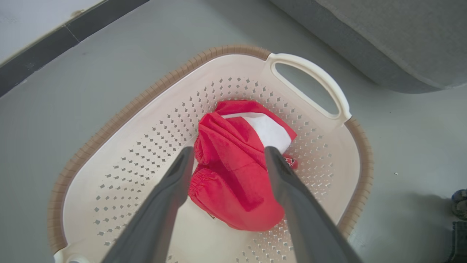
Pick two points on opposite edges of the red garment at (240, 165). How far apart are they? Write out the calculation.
Real span ~ 18.0 cm
Opposite edges: (231, 227), (251, 100)
Span in pixels = sqrt((251 - 231)**2 + (227 - 100)**2) = 129 px
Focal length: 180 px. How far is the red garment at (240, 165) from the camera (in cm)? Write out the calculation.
Depth = focal length * real span / span in pixels = 180 * 18.0 / 129 = 25.1 cm
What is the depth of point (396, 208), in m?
0.327
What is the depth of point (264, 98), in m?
0.266
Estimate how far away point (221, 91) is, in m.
0.278
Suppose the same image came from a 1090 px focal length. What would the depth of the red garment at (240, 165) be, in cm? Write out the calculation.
Depth = focal length * real span / span in pixels = 1090 * 18.0 / 129 = 152.1 cm
